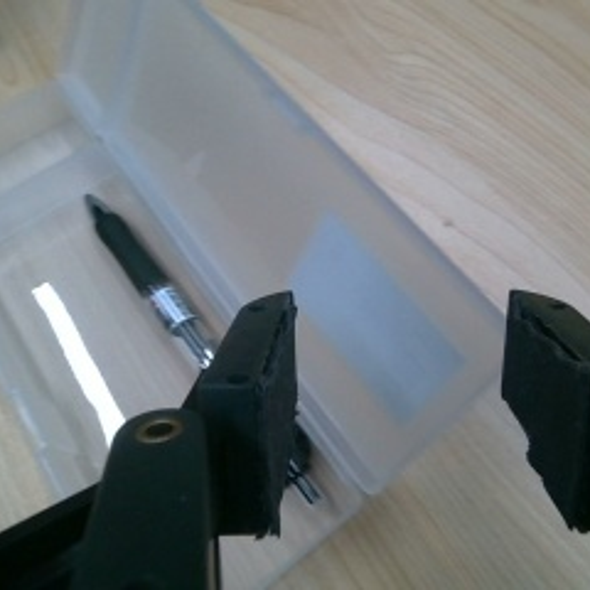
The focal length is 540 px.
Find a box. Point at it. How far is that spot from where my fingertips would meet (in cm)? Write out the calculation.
Where the fingertips would meet: at (397, 325), depth ~ 11.2 cm
Box: at (271, 202), depth ~ 21.7 cm
Ahead = object depth - fingertip depth = 21.7 - 11.2 = 10.5 cm
Right of the fingertips ~ -4.3 cm
Down from the fingertips ~ -4.4 cm
Total distance = sqrt(ahead**2 + right**2 + down**2) = sqrt(10.5**2 + (-4.3)**2 + (-4.4)**2) = 12.2 cm
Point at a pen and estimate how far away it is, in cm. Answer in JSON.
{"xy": [136, 264], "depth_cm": 19.5}
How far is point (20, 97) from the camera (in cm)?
22.7
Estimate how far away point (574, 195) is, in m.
0.217
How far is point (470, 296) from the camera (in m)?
0.197
